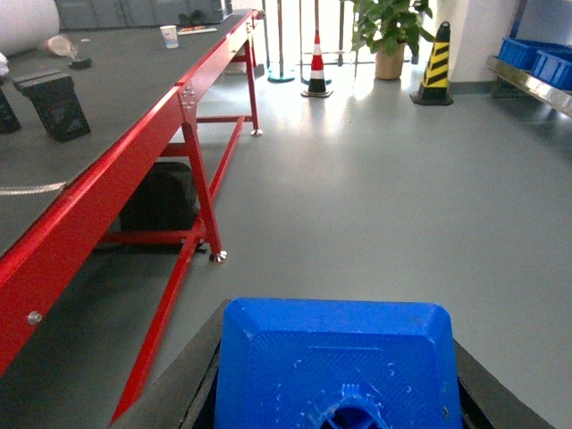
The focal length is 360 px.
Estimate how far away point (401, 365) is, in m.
0.062
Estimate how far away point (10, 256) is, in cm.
50.2
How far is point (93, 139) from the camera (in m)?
0.815
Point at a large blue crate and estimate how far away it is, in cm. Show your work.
Position in the image: (307, 364)
Endpoints: (220, 363), (455, 363)
Span in the image = 455 - 220 = 235 px
True span ~ 4.3 cm
Depth = focal length * true span / span in the image = 360 * 4.3 / 235 = 6.6 cm
